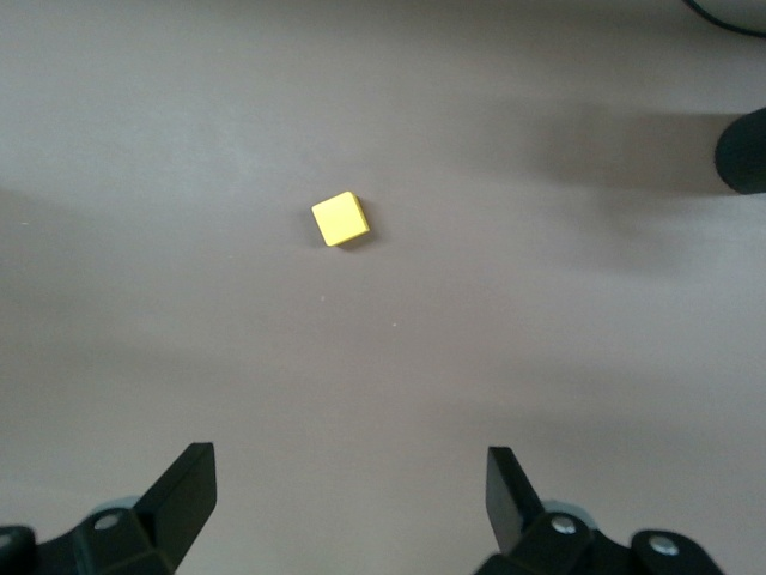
Prompt: How wide should I open the fingers to get around the yellow block at (339, 215) in inches? Just the number.
Response: 2.1

Prompt: From this vantage point, how far off is the yellow block at (339, 215) in inches? Just the number.
Response: 21.1

